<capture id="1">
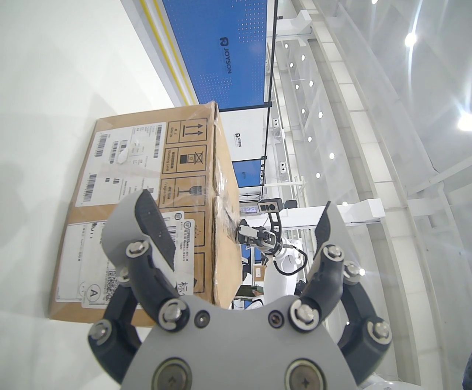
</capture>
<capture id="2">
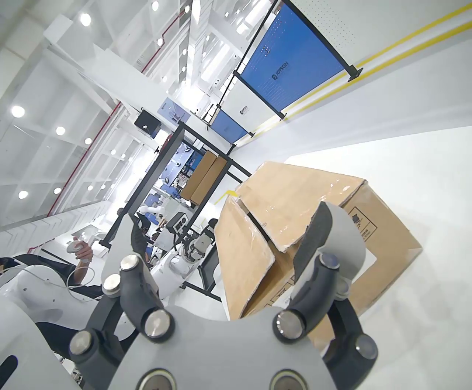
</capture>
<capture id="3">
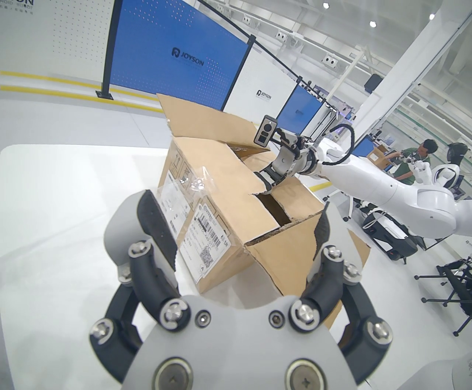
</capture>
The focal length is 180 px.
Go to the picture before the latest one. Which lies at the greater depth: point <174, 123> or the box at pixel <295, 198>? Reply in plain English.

I'd go with point <174, 123>.

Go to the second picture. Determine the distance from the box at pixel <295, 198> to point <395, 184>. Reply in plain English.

About 0.7 feet apart.

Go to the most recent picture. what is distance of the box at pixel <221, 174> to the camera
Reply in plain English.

The depth is 1.0 feet.

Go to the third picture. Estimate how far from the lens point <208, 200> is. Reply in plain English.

Roughly 0.8 feet.

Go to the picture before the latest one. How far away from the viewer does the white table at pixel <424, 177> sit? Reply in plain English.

0.9 feet or so.

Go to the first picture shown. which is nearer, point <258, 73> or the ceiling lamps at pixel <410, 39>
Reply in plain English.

Point <258, 73> sits closer.

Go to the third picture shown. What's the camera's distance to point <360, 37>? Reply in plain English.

Roughly 15.1 feet from the viewpoint.

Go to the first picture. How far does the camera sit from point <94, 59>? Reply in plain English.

Close to 0.7 feet.

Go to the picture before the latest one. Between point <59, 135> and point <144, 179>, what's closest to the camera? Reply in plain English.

Point <144, 179>, I think.

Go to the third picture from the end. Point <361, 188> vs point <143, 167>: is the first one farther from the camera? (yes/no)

yes

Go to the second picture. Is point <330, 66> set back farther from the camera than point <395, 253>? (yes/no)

yes

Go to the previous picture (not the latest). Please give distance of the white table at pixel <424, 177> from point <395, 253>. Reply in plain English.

Roughly 0.5 feet.

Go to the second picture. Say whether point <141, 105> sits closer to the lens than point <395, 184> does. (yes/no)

no

